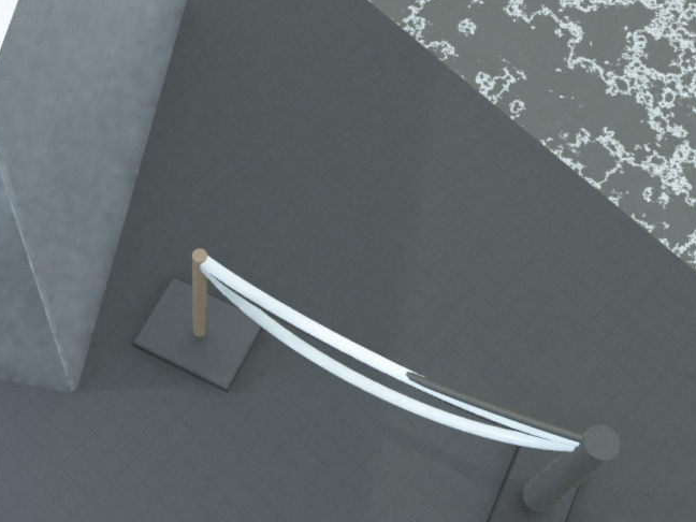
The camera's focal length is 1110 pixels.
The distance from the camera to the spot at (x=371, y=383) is 1004 mm.
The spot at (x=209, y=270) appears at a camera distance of 934 mm.
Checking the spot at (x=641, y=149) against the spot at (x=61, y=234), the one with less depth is the spot at (x=61, y=234).
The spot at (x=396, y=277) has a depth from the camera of 1152 mm.
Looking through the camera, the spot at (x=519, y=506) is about 1050 mm away.
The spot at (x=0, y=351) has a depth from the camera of 981 mm.
